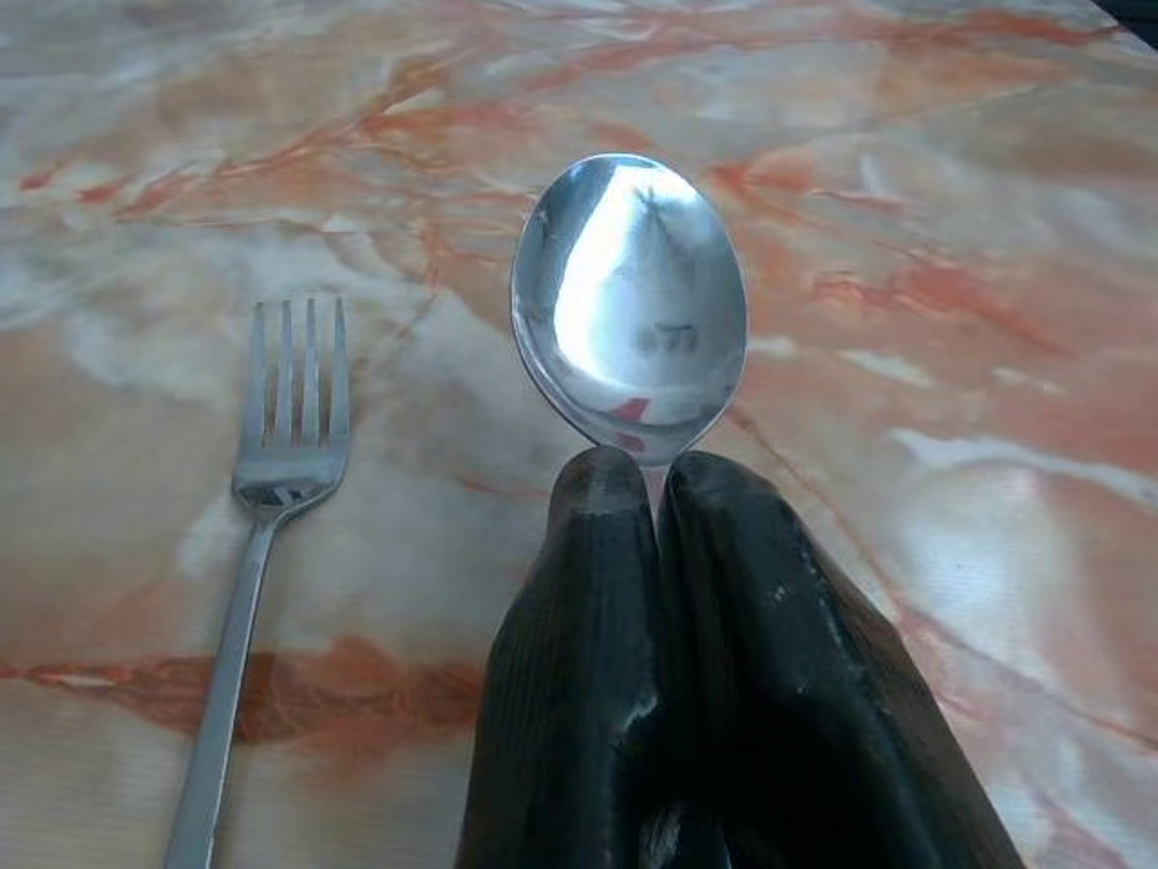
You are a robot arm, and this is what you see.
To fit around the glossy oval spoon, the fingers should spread 4.8 cm.
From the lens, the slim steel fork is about 14.9 cm away.
